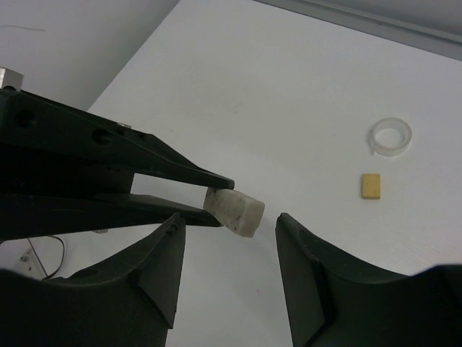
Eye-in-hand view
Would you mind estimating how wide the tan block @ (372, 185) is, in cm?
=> 2.3 cm.
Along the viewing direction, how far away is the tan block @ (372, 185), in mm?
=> 372 mm.
